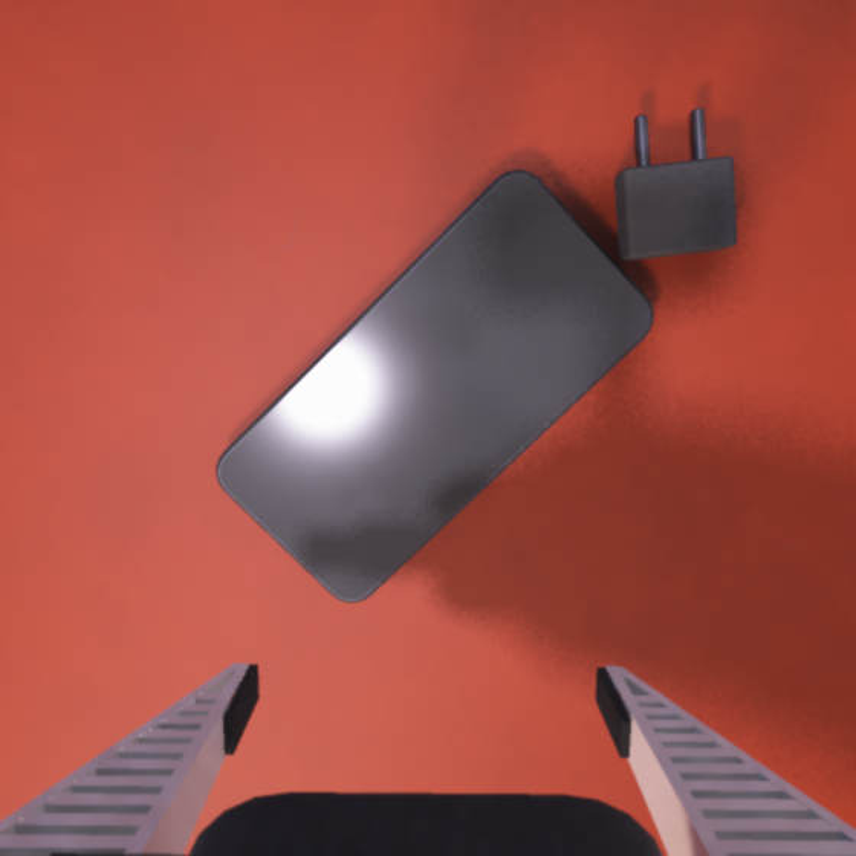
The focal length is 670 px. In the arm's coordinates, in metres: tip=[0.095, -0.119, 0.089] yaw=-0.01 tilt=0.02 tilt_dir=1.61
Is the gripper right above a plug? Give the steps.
Plug: at (674, 201)
Where the gripper would land: (428, 548)
Offset right in the picture ≈ 0.080 m
Offset up in the picture ≈ 0.125 m
Picture right, in the arm's axes = (cos(yaw), sin(yaw)) = (cos(-0.01), sin(-0.01)) = (1.000, -0.010)
Picture up, in the arm's axes = (-sin(yaw), cos(yaw)) = (0.010, 1.000)
Move = offset right * picture right + offset up * picture up = 0.080 * (1.000, -0.010) + 0.125 * (0.010, 1.000) = (0.081, 0.124) m
Target = tip + move = (0.095, -0.119) + (0.081, 0.124) = (0.176, 0.005) m
Length of the move = sqrt(0.081^2 + 0.124^2) = 0.148 m
Lined up (within 0.02 m)? 0.148 >= 0.02, so no
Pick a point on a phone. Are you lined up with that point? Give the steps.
Phone: at (436, 387)
Where the gripper would land: (428, 548)
Offset right in the picture ≈ 0.002 m
Offset up in the picture ≈ 0.062 m
Picture right, in the arm's axes = (cos(yaw), sin(yaw)) = (cos(-0.01), sin(-0.01)) = (1.000, -0.010)
Picture up, in the arm's axes = (-sin(yaw), cos(yaw)) = (0.010, 1.000)
Move = offset right * picture right + offset up * picture up = 0.002 * (1.000, -0.010) + 0.062 * (0.010, 1.000) = (0.003, 0.062) m
Target = tip + move = (0.095, -0.119) + (0.003, 0.062) = (0.098, -0.057) m
Length of the move = sqrt(0.003^2 + 0.062^2) = 0.062 m
Lined up (within 0.02 m)? 0.062 >= 0.02, so no
